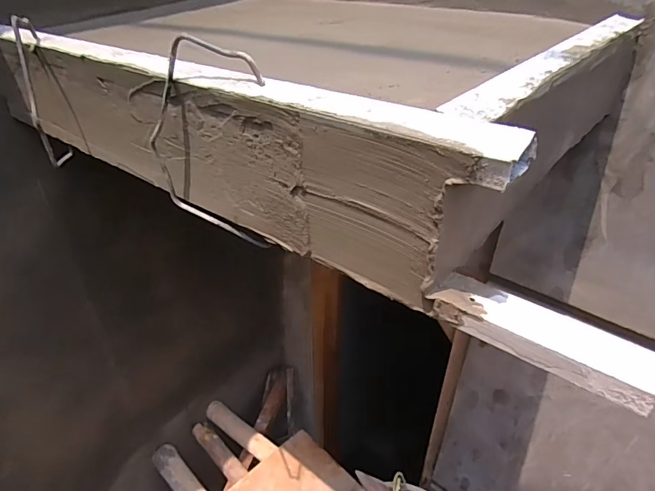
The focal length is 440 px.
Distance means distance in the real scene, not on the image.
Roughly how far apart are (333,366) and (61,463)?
835 millimetres

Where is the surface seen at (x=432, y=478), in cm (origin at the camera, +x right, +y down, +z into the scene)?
(32.2, 71.6, 133.3)

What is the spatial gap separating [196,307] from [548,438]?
956 mm

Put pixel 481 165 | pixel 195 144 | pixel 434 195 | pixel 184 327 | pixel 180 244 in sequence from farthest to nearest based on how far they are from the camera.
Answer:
pixel 184 327 > pixel 180 244 > pixel 195 144 > pixel 434 195 > pixel 481 165

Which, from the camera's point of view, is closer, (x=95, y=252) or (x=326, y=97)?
(x=326, y=97)

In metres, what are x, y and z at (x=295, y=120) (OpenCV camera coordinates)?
(-0.022, -0.086, 0.301)

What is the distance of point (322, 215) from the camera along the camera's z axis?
1.094ft

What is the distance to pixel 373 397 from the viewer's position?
2.621 meters

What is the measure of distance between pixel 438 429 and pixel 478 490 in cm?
19.8

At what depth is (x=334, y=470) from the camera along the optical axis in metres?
1.260

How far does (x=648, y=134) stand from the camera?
2.002ft

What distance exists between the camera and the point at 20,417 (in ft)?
2.920

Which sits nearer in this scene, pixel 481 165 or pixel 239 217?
pixel 481 165

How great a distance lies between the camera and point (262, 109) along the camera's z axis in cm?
31.6

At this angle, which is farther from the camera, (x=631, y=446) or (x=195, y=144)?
(x=631, y=446)

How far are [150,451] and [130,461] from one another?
70mm

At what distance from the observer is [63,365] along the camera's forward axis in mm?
930

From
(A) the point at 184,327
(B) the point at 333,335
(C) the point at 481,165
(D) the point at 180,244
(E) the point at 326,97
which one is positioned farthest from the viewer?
(B) the point at 333,335

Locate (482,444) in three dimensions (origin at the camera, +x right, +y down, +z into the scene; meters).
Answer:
(0.398, 0.510, 1.115)

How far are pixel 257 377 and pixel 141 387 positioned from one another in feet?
1.491

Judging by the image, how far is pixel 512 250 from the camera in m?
0.815

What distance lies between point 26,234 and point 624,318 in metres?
1.065

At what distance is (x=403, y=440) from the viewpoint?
254.7cm
